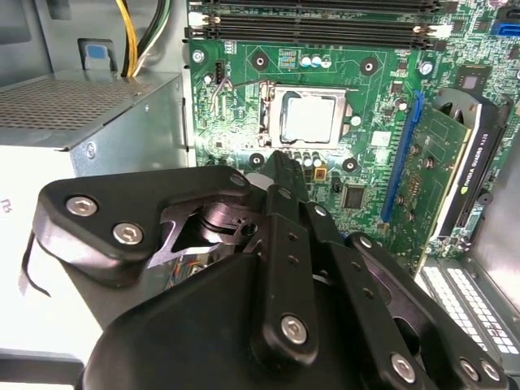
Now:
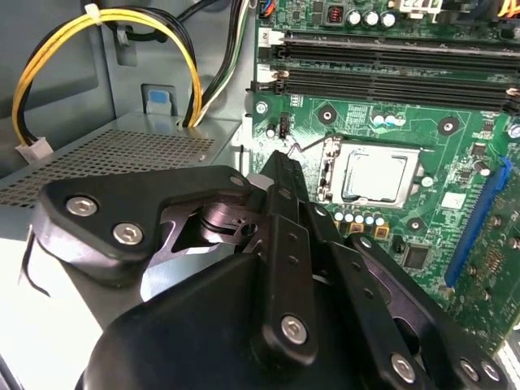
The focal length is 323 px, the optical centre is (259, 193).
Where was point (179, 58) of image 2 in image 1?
[115, 11]
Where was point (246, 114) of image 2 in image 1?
[185, 66]
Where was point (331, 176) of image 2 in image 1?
[269, 121]
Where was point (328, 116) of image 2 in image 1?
[261, 62]
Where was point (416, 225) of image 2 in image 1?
[351, 165]
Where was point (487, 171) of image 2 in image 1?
[405, 105]
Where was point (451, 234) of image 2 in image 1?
[382, 172]
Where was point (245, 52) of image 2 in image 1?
[177, 1]
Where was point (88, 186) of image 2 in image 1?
on the gripper
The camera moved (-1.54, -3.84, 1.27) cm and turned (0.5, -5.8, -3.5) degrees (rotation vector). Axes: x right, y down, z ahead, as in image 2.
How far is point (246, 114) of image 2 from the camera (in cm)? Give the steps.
In image 1: (185, 66)
Lens distortion: small
Without the rotation = (185, 66) rotated by (-0.5, 5.8, 3.5) degrees = (227, 68)
Disparity in y = 68 - 114 = -46 px
Pixels from centre = 68 - 193 = -125 px
Depth = (focal length · move down - pixels from centre · move ahead) / disparity = (323 · (-3.84) - (-125) · 1.27) / (-46) = (-1240.32 - (-158.75)) / (-46) = -1081.57 / (-46) = 23.5 cm
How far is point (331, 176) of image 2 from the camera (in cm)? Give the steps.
In image 1: (269, 121)
Lens distortion: small
Without the rotation = (269, 121) rotated by (-0.5, 5.8, 3.5) degrees = (306, 125)
Disparity in y = 125 - 176 = -51 px
Pixels from centre = 125 - 193 = -68 px
Depth = (focal length · move down - pixels from centre · move ahead) / disparity = (323 · (-3.84) - (-68) · 1.27) / (-51) = (-1240.32 - (-86.36)) / (-51) = -1153.96 / (-51) = 22.6 cm
